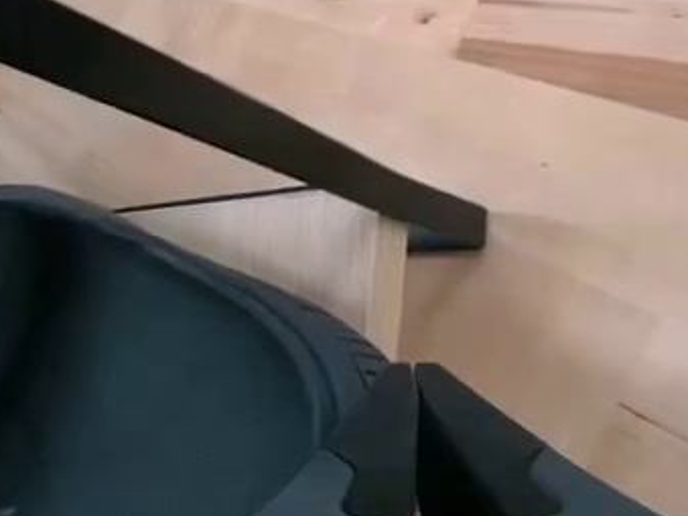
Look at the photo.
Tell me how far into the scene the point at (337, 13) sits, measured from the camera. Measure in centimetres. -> Estimated at 24.3 centimetres.
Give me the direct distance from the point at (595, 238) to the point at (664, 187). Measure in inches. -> 0.8 inches
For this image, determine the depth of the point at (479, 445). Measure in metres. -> About 0.074 metres from the camera.
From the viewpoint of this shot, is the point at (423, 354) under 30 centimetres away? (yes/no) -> Yes
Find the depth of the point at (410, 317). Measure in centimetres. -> 19.8 centimetres from the camera.
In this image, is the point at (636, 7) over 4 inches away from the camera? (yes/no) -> Yes
